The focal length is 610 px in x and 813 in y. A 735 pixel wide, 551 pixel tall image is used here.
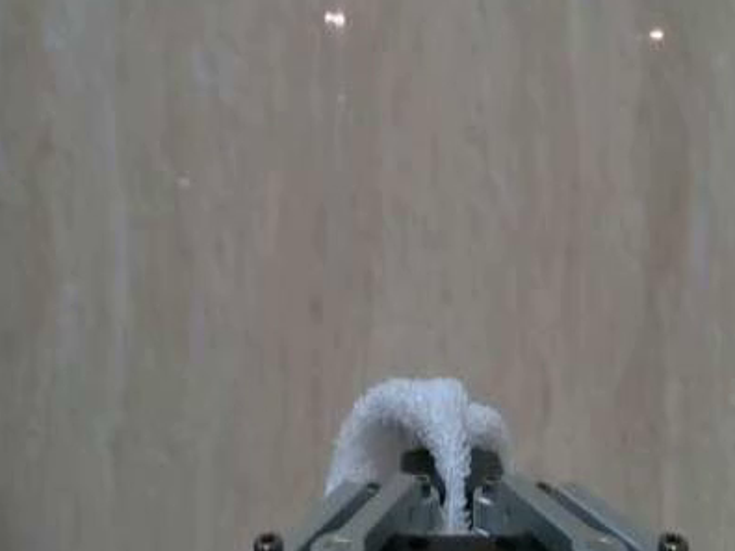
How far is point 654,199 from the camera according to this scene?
0.30m

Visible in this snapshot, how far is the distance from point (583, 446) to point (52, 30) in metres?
0.31

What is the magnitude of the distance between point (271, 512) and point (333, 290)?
8.9cm

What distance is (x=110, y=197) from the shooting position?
309 mm

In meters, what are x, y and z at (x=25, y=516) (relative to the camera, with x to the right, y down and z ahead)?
(-0.167, 0.088, 0.311)

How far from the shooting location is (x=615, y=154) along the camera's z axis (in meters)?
0.30

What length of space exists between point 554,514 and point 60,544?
26.1 centimetres

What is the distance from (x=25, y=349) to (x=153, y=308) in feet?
0.21

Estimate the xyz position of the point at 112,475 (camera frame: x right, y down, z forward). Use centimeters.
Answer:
(-12.5, 7.4, 31.0)

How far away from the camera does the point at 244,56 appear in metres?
0.31

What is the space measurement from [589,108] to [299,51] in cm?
15.0

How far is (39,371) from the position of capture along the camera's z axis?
1.018ft

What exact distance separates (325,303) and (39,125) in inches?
6.07

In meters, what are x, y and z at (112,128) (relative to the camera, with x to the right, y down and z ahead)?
(-0.125, -0.055, 0.309)

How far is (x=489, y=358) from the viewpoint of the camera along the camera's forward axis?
0.31 metres

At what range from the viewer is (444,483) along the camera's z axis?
0.19m

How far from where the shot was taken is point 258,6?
0.31 m

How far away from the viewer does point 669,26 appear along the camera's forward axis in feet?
0.99
